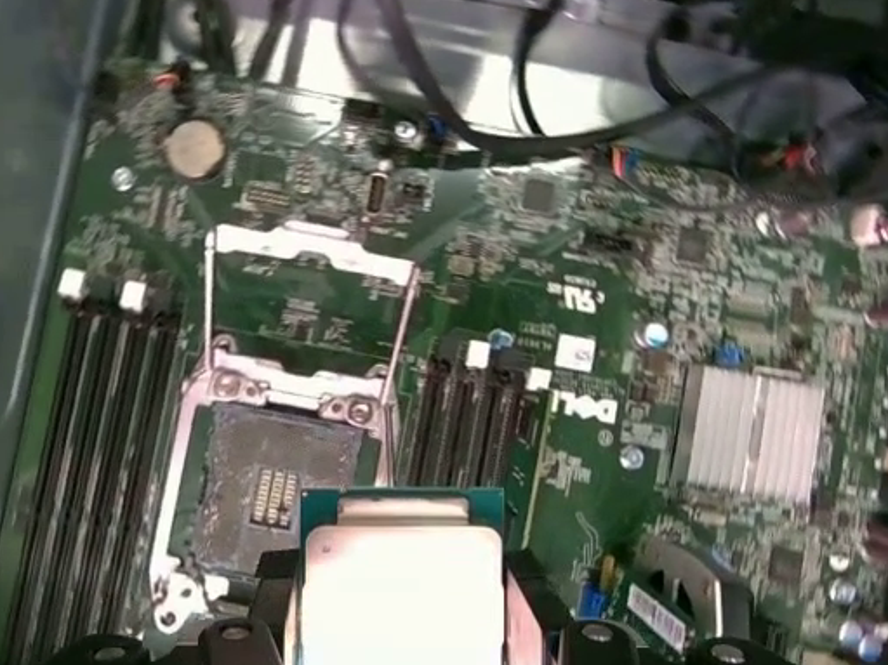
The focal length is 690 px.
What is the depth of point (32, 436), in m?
0.236
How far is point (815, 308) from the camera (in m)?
0.248
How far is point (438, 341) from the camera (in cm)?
24.2
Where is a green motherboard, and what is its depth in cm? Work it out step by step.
Position in the image: (586, 339)
Edge pixels: (36, 366), (865, 521)
Size in the image = √((865 − 36)² + (521 − 366)²) = 843 px
True size ≈ 29.7 cm
Distance = focal length × true size / size in the image = 690 × 29.7 / 843 = 24.3 cm
